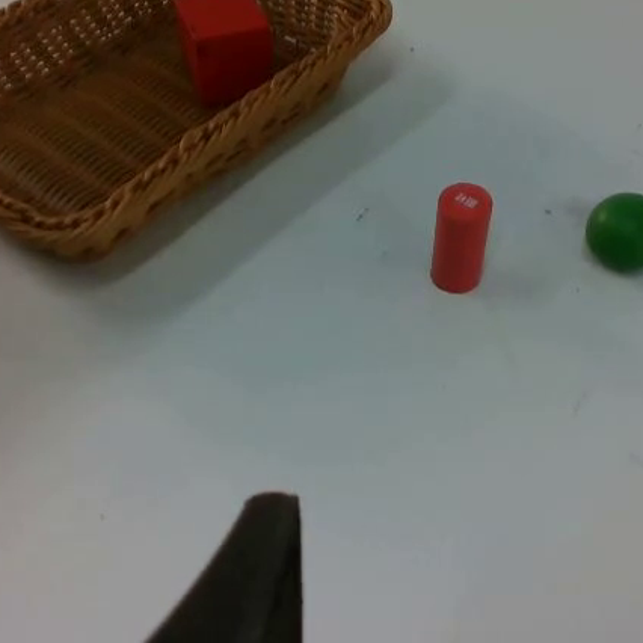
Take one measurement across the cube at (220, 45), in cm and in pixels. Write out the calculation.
Actual size ≈ 5.7 cm
Edges: (184, 55), (270, 33)
Apparent size = √((270 - 184)² + (55 - 33)²) = 89 px
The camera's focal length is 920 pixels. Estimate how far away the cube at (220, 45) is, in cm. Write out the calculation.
Distance = focal length · actual size / apparent size = 920 · 5.7 / 89 = 58.9 cm
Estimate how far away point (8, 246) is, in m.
0.540
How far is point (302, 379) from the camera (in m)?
0.476
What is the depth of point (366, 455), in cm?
44.6
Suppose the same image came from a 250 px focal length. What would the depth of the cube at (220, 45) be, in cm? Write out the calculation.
Distance = focal length · actual size / apparent size = 250 · 5.7 / 89 = 16.0 cm
